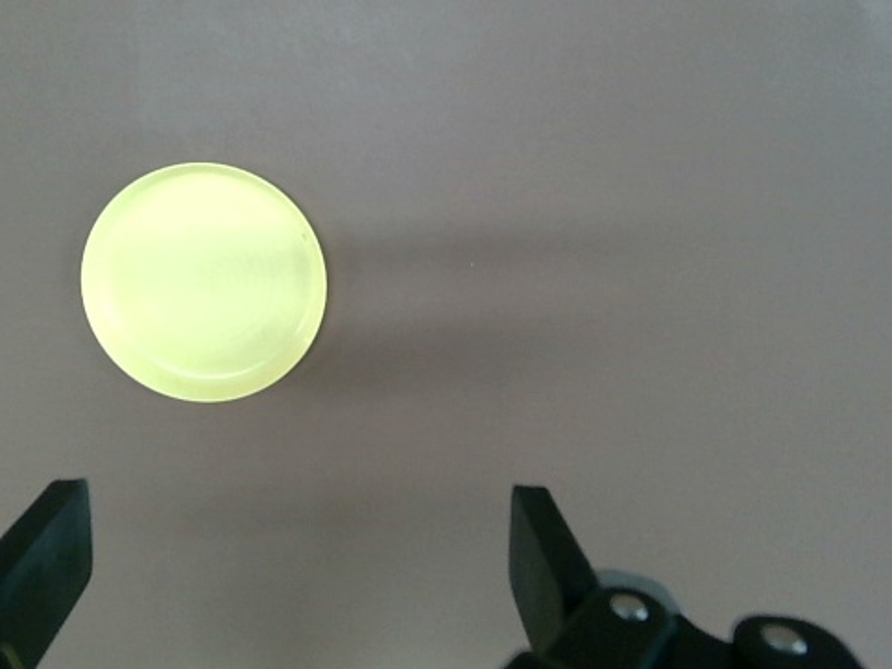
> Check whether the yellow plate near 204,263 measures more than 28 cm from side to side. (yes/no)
no
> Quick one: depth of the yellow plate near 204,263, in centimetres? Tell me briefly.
Looks like 55.0 cm.
